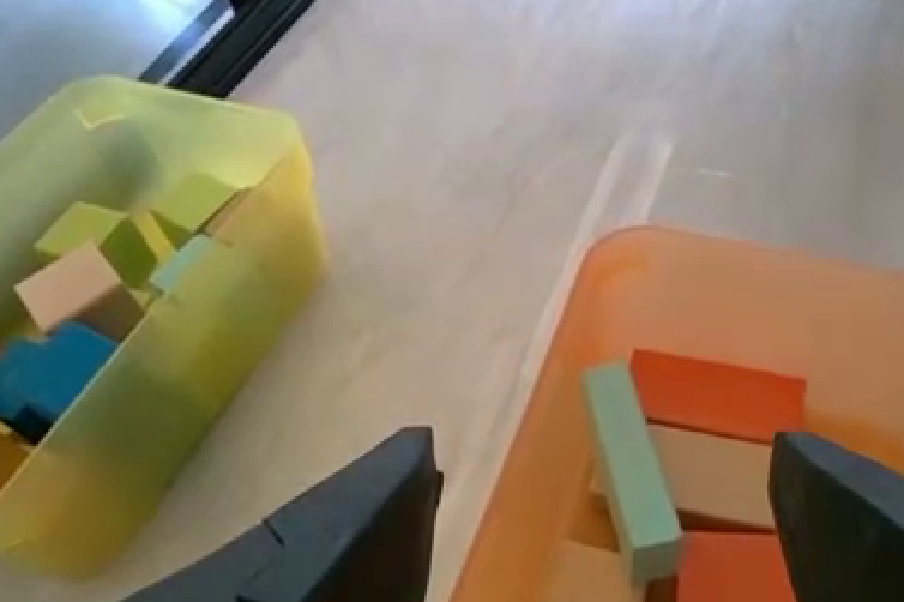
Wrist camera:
Measured across, the slim light-blue block near (629,468) comes to 1.7 centimeters.
Going straight from the slim light-blue block near (629,468) to the yellow tray near (116,135) covers 27.6 centimeters.
Judging from the image, the slim light-blue block near (629,468) is about 6.4 centimeters long.
As far as I can tell, the yellow tray near (116,135) is 34.7 centimeters from the camera.
